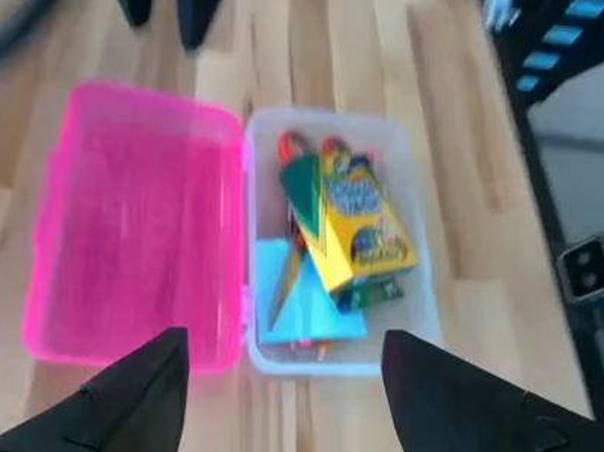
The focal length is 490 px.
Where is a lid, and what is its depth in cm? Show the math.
Pixel: (135, 241)
Endpoints: (36, 218), (244, 236)
Size in pixels = √((244 − 36)² + (236 − 218)²) = 209 px
True size ≈ 16.1 cm
Depth = focal length × true size / size in pixels = 490 × 16.1 / 209 = 37.7 cm
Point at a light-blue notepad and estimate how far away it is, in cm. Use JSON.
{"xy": [296, 307], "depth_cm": 34.4}
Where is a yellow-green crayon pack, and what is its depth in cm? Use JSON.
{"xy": [357, 220], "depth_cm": 33.8}
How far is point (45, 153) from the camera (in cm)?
39.7
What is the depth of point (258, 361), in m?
0.335
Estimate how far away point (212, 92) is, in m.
0.451
